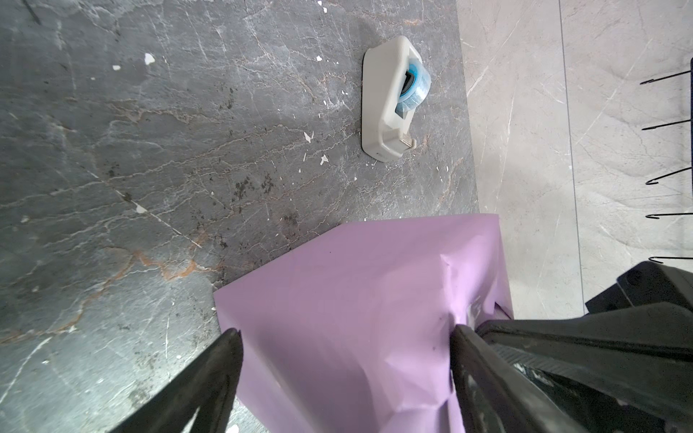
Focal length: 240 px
To aim directly at the grey-white tape dispenser located at <390, 108>, the end effector must shift, in its own camera frame, up.
For the fingertips to be even with the grey-white tape dispenser located at <390, 108>, the arm must advance 20.9 cm.
Measured against the claw, the grey-white tape dispenser located at <390, 108> lies right.
